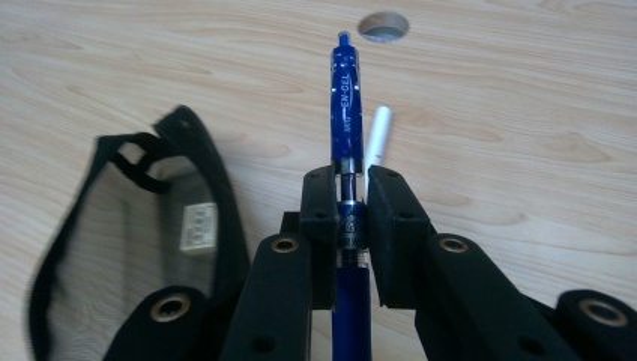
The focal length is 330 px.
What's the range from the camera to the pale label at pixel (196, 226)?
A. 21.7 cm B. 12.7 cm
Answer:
A. 21.7 cm
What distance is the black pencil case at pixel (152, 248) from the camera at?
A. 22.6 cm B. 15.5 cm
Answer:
A. 22.6 cm
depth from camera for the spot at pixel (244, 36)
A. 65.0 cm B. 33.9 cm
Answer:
B. 33.9 cm
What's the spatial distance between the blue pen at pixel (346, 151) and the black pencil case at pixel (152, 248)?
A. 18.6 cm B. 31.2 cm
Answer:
A. 18.6 cm
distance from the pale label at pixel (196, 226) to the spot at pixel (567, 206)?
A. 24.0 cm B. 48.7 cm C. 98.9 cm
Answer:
A. 24.0 cm
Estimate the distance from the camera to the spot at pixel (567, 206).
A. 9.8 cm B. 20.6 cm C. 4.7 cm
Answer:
B. 20.6 cm
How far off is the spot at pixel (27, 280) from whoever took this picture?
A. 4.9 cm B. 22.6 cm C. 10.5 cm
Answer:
B. 22.6 cm
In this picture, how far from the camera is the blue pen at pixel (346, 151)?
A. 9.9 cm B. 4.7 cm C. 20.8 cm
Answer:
A. 9.9 cm
